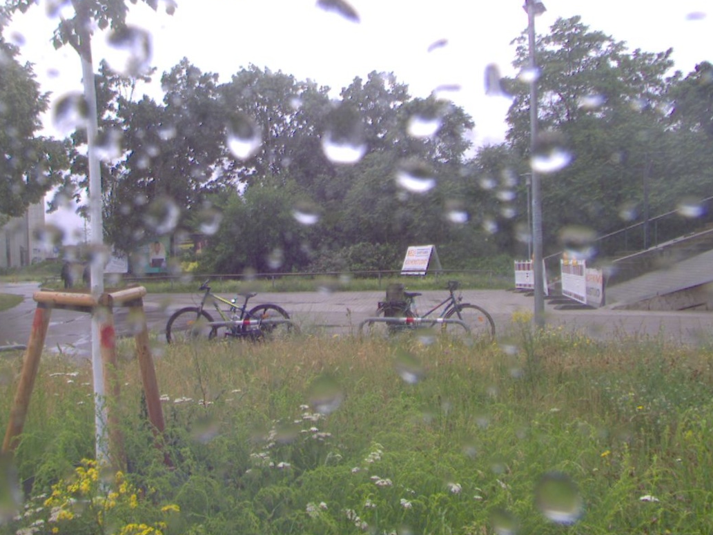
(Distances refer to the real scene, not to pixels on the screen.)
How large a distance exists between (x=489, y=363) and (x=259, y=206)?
35.1 m

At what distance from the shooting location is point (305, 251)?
144ft

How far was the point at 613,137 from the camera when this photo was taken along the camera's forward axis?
4088 centimetres

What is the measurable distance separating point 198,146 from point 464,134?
19.6 m

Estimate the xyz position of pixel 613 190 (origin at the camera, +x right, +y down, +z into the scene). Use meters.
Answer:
(14.17, -4.11, 39.95)

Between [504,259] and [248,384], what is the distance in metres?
35.0

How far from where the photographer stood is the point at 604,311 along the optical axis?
15.9 meters

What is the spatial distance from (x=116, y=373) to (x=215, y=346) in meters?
2.66

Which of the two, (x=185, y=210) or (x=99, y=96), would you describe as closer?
(x=99, y=96)

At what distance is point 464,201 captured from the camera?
42.4m

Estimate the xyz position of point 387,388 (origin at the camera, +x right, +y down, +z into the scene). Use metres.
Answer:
(0.24, 0.96, 5.61)

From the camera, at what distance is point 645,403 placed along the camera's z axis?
487 cm

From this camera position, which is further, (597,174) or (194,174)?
(194,174)

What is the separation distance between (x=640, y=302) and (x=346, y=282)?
1882cm

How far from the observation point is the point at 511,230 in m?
45.1

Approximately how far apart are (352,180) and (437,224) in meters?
8.30

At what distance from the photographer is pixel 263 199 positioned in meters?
40.7

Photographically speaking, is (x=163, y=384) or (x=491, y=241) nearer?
(x=163, y=384)

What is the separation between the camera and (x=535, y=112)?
8.87 m

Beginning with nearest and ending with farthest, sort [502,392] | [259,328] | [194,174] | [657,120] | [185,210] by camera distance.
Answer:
[502,392]
[259,328]
[185,210]
[657,120]
[194,174]

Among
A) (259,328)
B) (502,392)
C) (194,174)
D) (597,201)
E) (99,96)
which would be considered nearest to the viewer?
(99,96)

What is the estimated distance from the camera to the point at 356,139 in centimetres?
5116

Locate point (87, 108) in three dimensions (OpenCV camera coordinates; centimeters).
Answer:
(-132, -75, 321)
